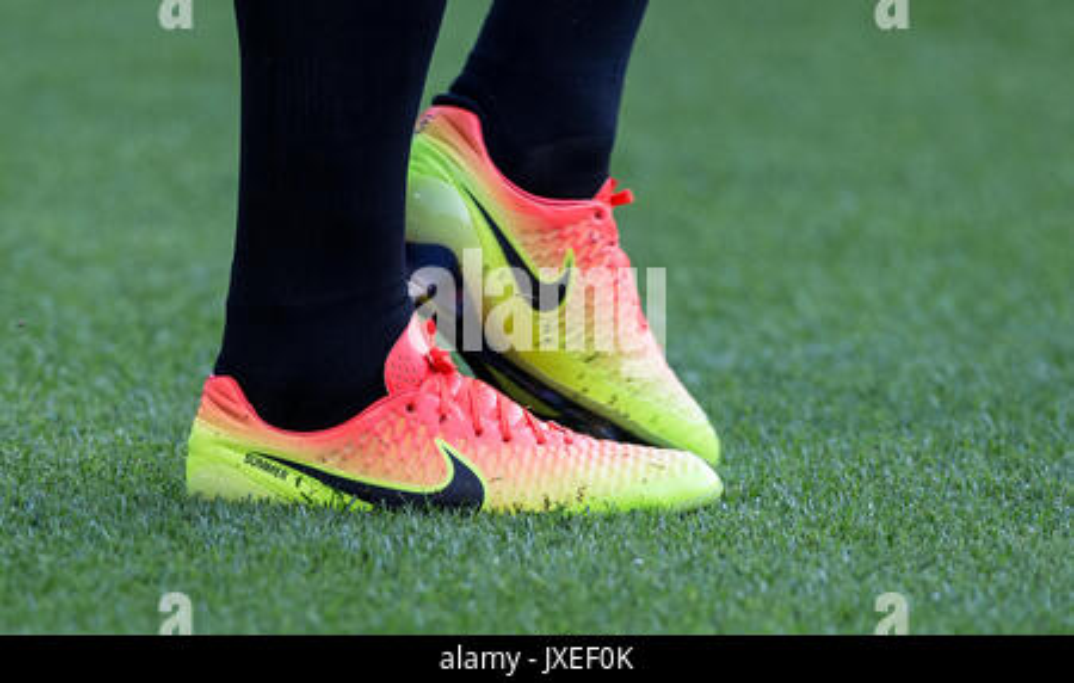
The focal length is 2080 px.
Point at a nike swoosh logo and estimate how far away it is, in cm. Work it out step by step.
Location: (392, 497)
Edges: (258, 454), (483, 490)
Size in pixels = √((483 − 258)² + (490 − 454)²) = 228 px
Physical size ≈ 12.5 cm
Distance = focal length × physical size ÷ size in pixels = 2080 × 12.5 ÷ 228 = 114.0 cm
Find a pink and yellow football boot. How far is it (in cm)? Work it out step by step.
Location: (430, 450)
Edges: (192, 435), (717, 478)
Size in pixels = √((717 − 192)² + (478 − 435)²) = 527 px
Physical size ≈ 29.1 cm
Distance = focal length × physical size ÷ size in pixels = 2080 × 29.1 ÷ 527 = 114.9 cm
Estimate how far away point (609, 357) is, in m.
1.29
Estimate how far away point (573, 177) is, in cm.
128.0
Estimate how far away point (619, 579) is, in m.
1.03
